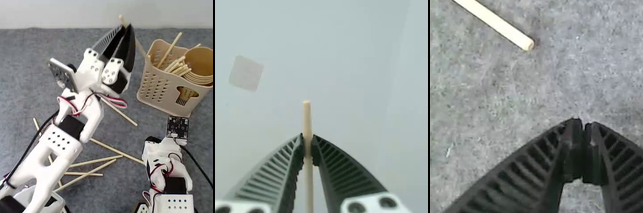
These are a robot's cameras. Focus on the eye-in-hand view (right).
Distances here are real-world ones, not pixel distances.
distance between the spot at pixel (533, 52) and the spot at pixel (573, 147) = 7cm
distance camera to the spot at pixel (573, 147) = 12cm
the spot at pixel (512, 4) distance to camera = 19cm
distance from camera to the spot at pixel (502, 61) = 18cm
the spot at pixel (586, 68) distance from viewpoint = 17cm
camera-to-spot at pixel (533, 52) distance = 18cm
